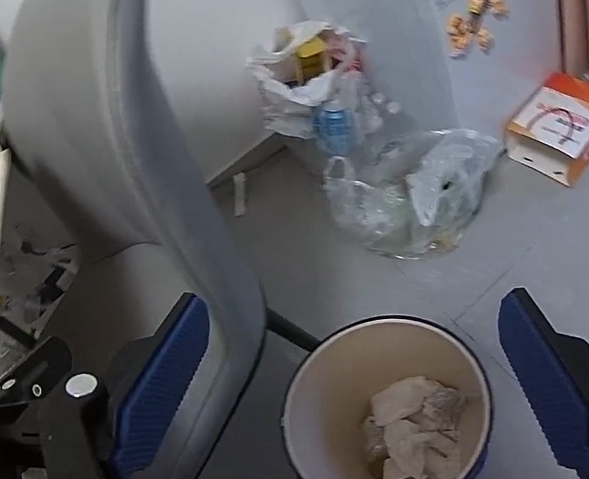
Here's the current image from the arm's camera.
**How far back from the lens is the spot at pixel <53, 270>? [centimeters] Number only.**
117.8

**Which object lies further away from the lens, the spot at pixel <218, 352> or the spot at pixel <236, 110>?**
spot at pixel <236, 110>

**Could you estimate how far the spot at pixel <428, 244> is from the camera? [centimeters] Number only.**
98.5

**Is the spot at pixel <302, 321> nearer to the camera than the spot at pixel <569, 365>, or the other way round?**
spot at pixel <569, 365>

